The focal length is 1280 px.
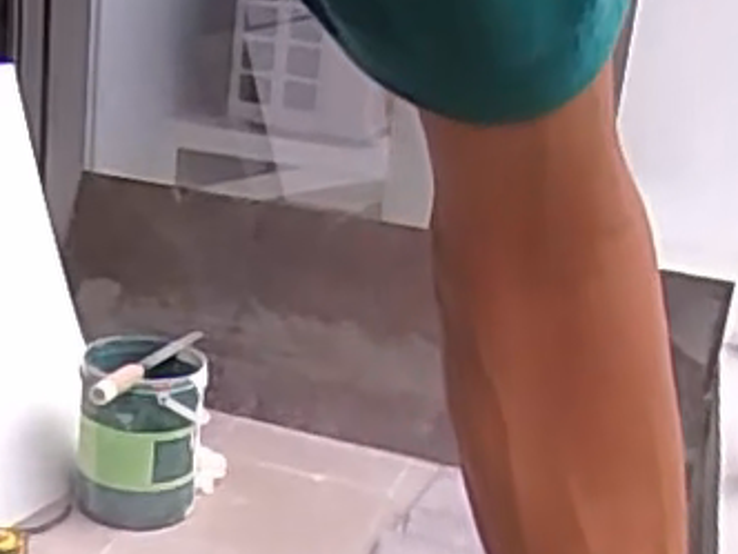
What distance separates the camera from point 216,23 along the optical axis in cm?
242.5

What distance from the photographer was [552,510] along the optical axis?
1.329 ft

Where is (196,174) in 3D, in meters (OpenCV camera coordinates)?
(-0.331, -0.195, 2.456)

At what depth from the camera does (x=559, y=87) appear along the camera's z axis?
355mm

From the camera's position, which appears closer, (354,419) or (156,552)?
(156,552)

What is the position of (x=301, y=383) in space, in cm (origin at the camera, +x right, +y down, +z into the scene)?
(-10.7, 16.7, 200.3)

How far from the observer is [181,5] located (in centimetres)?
235.8

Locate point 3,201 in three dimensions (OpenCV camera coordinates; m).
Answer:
(-0.514, -0.107, 1.775)

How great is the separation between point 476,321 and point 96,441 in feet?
4.07

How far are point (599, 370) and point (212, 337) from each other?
1.68 m

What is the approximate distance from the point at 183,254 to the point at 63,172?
25.4cm

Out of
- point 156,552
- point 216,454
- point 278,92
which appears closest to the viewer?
point 156,552

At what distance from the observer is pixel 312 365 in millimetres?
2012

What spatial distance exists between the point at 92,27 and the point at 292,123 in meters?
0.48

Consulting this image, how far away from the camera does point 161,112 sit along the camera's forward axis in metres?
2.41

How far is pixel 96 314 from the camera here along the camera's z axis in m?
2.08

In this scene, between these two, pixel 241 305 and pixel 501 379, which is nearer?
pixel 501 379

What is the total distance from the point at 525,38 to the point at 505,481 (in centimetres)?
14.2

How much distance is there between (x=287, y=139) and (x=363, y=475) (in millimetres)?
838

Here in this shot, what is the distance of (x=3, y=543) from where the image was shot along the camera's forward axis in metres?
1.49

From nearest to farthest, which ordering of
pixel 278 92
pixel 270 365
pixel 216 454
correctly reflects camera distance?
pixel 216 454, pixel 270 365, pixel 278 92

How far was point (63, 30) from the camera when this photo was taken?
2152 mm

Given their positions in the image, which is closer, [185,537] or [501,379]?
[501,379]
